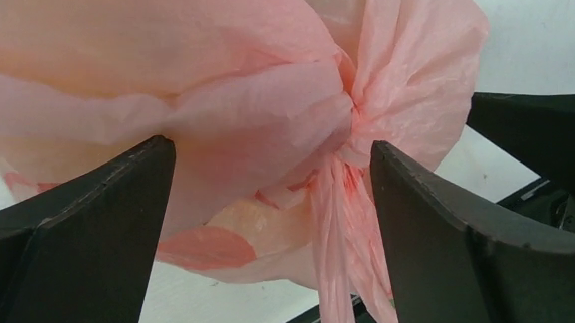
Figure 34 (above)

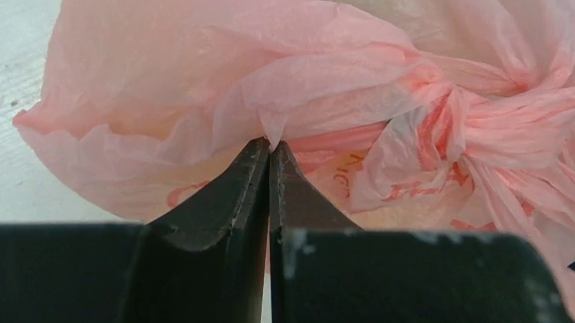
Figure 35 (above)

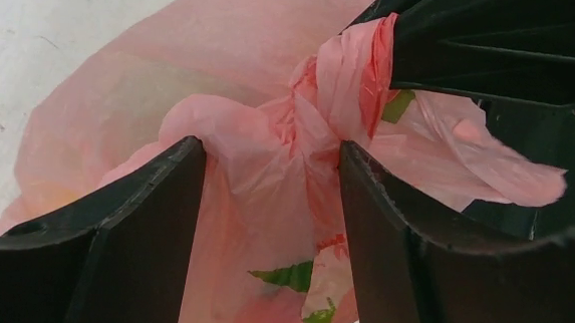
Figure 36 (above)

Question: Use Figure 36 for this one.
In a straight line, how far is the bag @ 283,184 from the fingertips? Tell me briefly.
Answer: 0.013 m away.

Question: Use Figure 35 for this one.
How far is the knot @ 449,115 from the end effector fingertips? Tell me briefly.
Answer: The fingertips are 0.064 m from the knot @ 449,115.

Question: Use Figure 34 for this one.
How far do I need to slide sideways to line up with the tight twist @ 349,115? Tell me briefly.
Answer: Maybe 0.029 m right.

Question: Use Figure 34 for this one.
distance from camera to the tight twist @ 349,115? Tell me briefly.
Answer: Around 0.164 m.

